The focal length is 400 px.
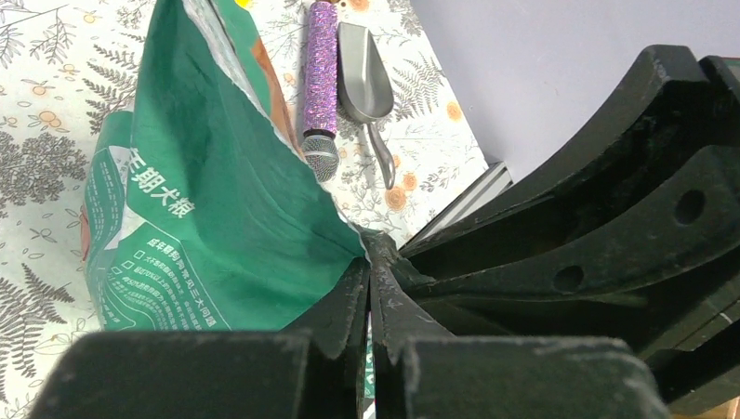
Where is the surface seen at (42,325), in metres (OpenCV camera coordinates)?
(-0.279, 0.099, 0.339)

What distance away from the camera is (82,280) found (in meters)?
0.359

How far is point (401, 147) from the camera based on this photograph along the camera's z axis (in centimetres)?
61.6

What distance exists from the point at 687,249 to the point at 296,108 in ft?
1.598

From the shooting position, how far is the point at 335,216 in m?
0.132

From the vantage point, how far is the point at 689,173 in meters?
0.081

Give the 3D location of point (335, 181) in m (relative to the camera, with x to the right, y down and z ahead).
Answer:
(-0.047, -0.037, 0.537)

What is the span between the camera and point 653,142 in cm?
10.8

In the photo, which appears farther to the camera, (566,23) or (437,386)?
(566,23)

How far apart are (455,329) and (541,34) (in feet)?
1.983

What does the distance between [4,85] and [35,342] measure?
0.733ft

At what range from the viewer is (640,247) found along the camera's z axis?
0.286ft

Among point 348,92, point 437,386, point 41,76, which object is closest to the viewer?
point 437,386

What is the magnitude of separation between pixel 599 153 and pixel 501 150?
683 mm

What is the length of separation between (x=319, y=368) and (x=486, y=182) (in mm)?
726

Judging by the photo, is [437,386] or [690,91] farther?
[690,91]

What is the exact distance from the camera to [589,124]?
0.402 ft

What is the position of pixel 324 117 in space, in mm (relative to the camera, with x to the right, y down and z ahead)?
(-55, -113, 493)

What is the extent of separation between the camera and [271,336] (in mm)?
34

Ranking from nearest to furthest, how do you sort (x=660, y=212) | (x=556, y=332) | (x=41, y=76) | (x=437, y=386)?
(x=437, y=386), (x=660, y=212), (x=556, y=332), (x=41, y=76)

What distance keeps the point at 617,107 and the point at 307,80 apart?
1.464 feet

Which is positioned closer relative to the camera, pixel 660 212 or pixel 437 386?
pixel 437 386

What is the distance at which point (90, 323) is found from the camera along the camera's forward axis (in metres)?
0.358
